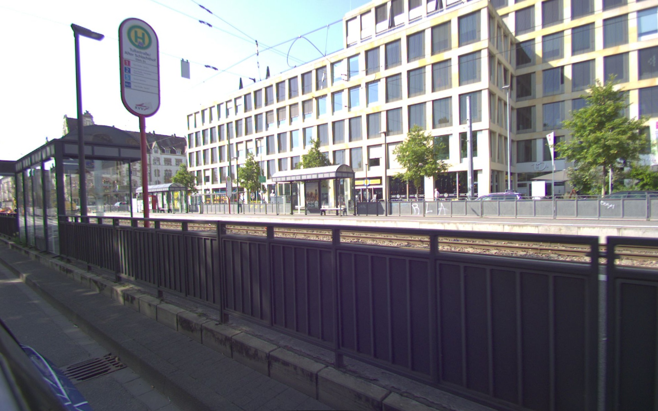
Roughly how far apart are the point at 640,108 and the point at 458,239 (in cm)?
3599

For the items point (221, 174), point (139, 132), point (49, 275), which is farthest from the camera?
point (221, 174)

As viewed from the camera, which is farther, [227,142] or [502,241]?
[227,142]

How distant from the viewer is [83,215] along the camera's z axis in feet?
19.5

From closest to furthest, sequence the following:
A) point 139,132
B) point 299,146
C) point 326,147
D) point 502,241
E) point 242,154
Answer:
point 139,132 < point 502,241 < point 326,147 < point 299,146 < point 242,154

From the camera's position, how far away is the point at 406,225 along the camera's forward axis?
45.0ft

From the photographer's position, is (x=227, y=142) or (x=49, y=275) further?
(x=227, y=142)

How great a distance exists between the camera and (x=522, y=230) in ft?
36.1

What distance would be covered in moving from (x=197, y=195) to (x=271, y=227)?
4480 cm

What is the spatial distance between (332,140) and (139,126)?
4080cm

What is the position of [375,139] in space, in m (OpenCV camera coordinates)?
(6.12, -7.56, 40.76)

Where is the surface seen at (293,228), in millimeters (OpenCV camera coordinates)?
(-1569, 1226, 17943)

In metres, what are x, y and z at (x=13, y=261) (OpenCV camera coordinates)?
(-7.83, 1.41, 8.61)

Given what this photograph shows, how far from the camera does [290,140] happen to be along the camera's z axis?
5036 centimetres

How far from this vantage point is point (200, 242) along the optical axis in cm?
889

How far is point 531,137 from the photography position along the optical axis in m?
39.3

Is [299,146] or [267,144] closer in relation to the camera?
[299,146]

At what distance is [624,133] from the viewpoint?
20.6m

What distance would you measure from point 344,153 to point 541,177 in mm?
21653

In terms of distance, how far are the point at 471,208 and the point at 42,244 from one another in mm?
16000

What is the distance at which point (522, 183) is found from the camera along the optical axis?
1587 inches

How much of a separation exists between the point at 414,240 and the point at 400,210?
25.8 feet

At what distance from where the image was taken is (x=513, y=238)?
1044 cm
